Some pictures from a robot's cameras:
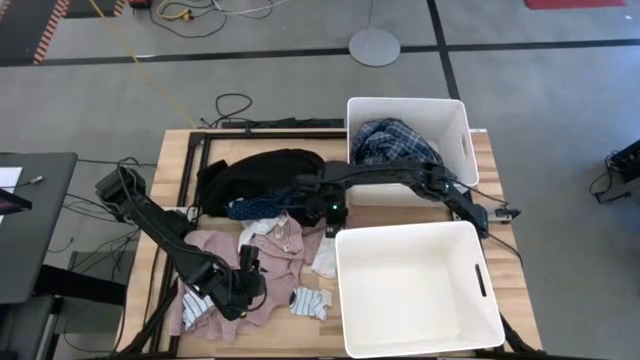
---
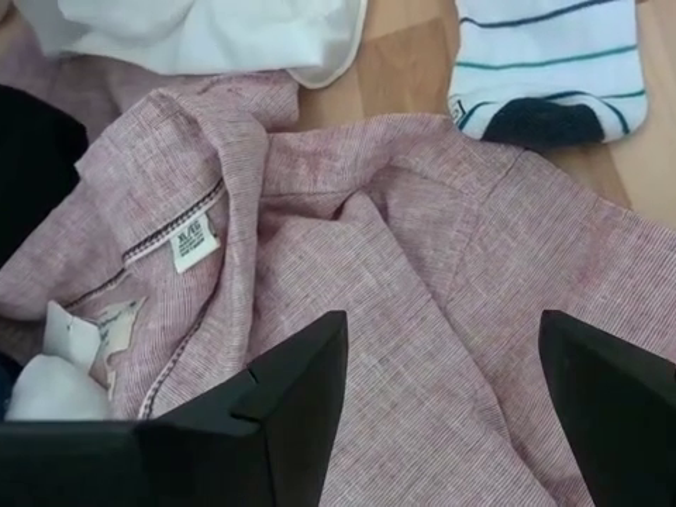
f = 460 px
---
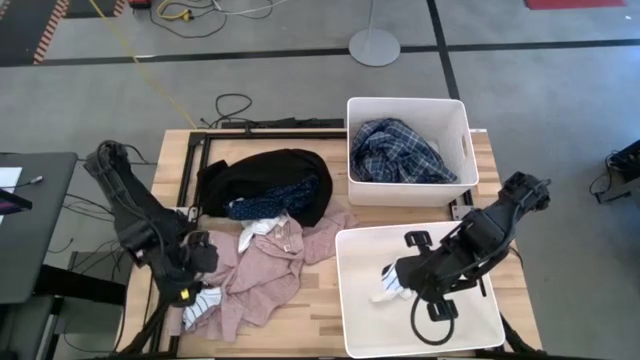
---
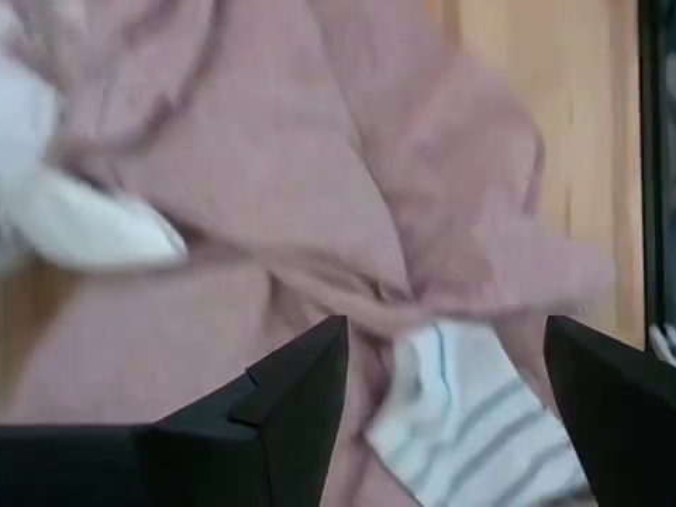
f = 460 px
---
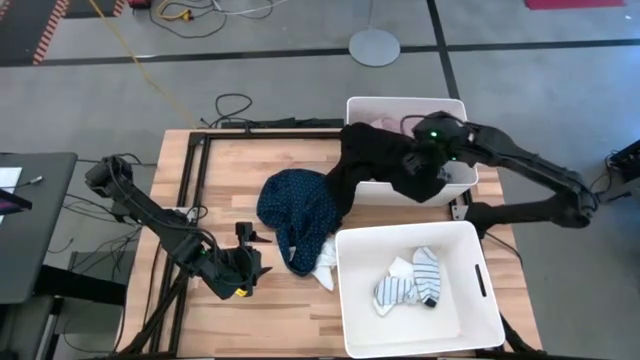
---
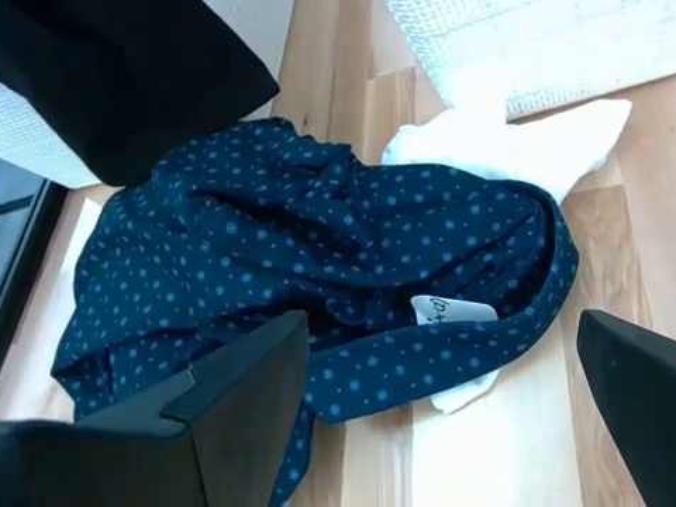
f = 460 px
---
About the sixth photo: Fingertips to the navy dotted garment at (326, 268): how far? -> About 12.9 cm.
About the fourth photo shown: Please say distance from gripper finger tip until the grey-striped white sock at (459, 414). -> About 10.9 cm.
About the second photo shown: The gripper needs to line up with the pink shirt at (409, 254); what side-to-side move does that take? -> Left by 0.7 cm.
